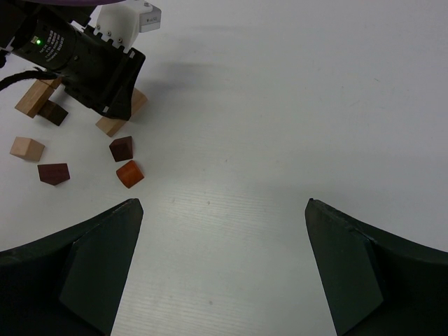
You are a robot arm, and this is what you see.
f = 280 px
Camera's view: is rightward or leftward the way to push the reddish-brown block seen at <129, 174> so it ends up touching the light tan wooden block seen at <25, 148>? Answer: leftward
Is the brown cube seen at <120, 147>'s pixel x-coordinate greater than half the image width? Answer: no
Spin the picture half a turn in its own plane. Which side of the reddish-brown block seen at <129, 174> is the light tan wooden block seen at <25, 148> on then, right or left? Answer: right
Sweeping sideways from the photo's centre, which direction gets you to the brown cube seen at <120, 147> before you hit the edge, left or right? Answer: left
